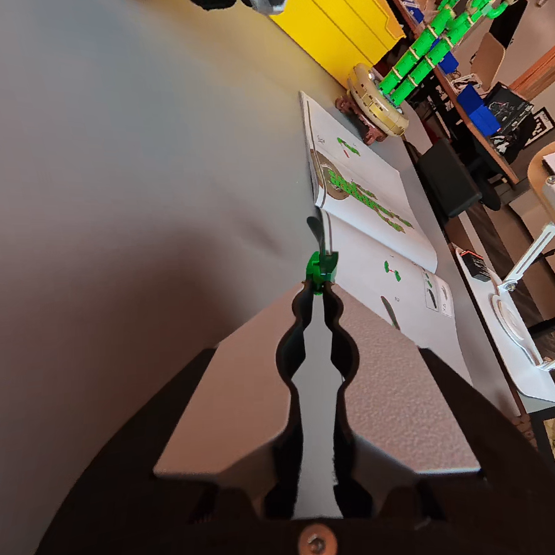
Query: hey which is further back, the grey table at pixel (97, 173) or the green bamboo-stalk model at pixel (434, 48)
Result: the green bamboo-stalk model
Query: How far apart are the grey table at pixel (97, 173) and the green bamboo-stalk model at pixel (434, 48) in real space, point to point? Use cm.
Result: 42.1 cm
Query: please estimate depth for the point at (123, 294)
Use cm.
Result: 15.0 cm
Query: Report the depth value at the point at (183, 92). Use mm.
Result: 264 mm
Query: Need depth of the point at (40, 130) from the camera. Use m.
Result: 0.176 m
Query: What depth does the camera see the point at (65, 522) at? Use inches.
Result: 2.3 in
